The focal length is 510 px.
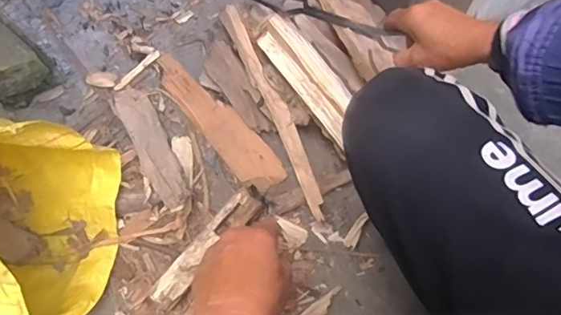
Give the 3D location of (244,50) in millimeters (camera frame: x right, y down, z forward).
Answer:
(-53, -156, 743)

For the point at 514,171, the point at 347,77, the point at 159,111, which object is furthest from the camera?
the point at 159,111

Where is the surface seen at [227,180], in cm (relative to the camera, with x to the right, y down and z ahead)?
(-8.0, 3.4, 76.5)

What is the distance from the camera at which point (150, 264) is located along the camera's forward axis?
2.462 feet

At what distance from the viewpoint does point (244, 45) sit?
741mm

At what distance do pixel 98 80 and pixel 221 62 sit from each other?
0.687 ft

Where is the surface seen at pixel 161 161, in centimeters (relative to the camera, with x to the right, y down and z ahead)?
(-17.2, 0.5, 73.7)

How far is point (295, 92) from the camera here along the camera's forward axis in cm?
72.8

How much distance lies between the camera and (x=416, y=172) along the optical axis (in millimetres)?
380

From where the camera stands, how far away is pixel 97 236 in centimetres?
75.2

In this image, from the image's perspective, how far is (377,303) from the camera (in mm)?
713

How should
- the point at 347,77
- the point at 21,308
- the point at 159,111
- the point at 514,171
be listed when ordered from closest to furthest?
1. the point at 514,171
2. the point at 21,308
3. the point at 347,77
4. the point at 159,111

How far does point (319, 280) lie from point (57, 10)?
0.638 meters

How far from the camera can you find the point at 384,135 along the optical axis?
1.262 feet

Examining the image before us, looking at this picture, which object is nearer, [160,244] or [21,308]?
[21,308]

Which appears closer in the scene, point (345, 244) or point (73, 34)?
point (345, 244)

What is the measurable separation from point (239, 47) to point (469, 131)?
17.60 inches

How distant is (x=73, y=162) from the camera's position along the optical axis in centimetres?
75.7

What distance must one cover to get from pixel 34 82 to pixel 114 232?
0.264m

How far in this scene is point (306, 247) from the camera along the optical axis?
737 mm

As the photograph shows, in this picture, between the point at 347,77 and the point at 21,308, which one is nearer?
the point at 21,308

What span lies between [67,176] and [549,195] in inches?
25.11

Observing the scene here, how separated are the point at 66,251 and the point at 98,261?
5.2 centimetres
